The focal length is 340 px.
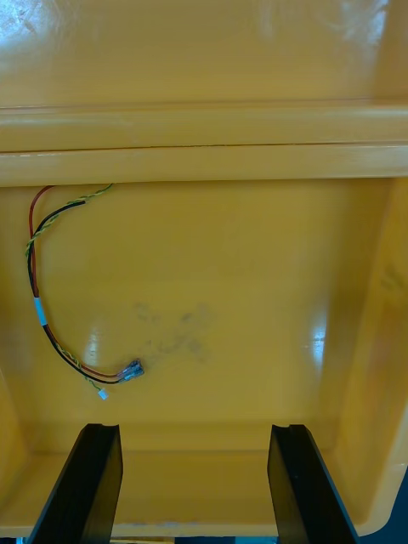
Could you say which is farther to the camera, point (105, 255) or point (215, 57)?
point (105, 255)

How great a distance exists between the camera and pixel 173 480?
0.995ft

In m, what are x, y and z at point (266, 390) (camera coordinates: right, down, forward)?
(0.061, 0.104, 0.292)

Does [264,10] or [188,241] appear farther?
[188,241]

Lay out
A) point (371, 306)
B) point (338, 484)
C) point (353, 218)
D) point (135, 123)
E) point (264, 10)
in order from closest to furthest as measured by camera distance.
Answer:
1. point (135, 123)
2. point (264, 10)
3. point (353, 218)
4. point (371, 306)
5. point (338, 484)

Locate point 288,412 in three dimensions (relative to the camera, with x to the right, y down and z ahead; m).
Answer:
(0.083, 0.128, 0.304)

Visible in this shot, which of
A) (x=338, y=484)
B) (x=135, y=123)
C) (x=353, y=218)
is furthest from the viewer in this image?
(x=338, y=484)

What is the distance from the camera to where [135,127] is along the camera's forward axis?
0.476 feet

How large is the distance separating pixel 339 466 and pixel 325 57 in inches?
13.01

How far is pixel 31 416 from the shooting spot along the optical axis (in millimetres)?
307

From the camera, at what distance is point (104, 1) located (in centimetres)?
17.8

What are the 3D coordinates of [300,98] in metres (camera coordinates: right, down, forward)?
(0.061, -0.103, 0.197)

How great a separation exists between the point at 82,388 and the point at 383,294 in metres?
0.25

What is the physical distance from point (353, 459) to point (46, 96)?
360 millimetres

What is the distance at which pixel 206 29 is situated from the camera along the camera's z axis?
18.3 cm

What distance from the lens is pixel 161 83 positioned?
0.638 feet

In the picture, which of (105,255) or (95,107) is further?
(105,255)

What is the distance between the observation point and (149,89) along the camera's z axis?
0.642 feet

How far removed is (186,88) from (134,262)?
0.384ft

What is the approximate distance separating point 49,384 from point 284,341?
20.4 cm

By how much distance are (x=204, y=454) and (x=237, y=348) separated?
4.98 inches

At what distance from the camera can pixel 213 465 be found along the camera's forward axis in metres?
0.32

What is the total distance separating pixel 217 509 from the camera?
0.28m
